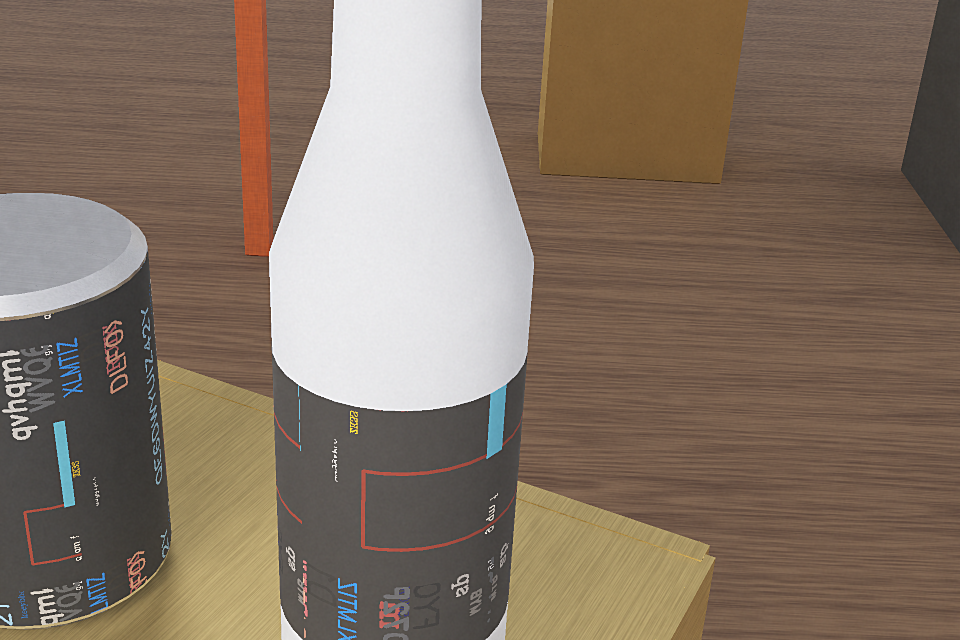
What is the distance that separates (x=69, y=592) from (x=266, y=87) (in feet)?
6.81

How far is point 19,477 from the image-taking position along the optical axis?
0.34 m

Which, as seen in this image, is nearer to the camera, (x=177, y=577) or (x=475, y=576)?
(x=475, y=576)

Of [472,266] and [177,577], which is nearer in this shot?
[472,266]

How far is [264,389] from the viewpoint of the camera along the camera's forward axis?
81.89 inches

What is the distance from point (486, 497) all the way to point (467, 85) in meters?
0.10

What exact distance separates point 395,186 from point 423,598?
10.2cm

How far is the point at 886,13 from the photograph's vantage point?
14.313ft

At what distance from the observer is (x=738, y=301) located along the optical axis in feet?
7.99

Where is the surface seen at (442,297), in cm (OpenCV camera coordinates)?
(-0.8, -0.5, 26.6)

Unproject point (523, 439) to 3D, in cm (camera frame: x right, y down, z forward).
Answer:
(6.8, 18.6, 199.0)

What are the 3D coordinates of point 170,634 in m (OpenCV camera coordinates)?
(-0.091, 0.092, 0.376)

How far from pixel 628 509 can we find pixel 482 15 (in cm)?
257.6

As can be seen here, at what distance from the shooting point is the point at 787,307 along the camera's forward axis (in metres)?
2.42

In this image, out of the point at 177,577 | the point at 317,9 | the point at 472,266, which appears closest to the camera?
the point at 472,266

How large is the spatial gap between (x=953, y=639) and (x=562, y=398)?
0.72 metres

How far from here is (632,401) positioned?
2103 mm

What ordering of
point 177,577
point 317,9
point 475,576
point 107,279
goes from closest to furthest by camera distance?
point 475,576 < point 107,279 < point 177,577 < point 317,9

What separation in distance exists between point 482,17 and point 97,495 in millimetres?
3850

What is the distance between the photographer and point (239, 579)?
0.40m

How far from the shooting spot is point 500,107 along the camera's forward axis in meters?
3.33

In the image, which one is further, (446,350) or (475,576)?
(475,576)

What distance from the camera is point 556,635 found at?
383 millimetres
